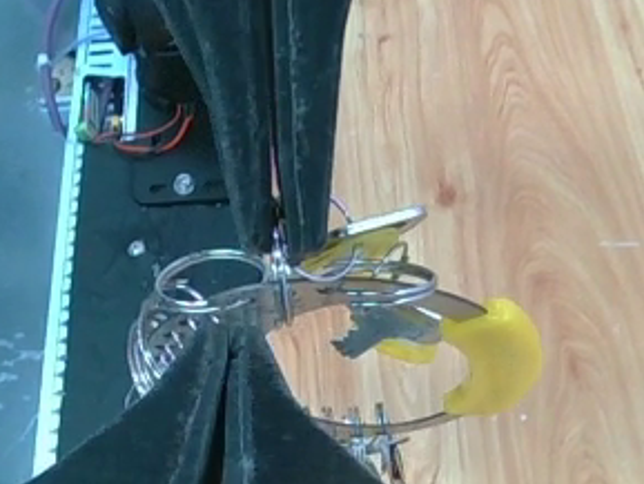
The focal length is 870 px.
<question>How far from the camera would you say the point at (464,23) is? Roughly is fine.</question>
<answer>609 mm.</answer>
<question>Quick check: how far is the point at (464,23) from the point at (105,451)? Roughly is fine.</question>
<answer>561 mm.</answer>
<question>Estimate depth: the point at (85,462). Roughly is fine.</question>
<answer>86 mm.</answer>
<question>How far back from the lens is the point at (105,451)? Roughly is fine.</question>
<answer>89 mm.</answer>
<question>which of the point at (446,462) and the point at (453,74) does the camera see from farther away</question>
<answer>The point at (453,74).</answer>
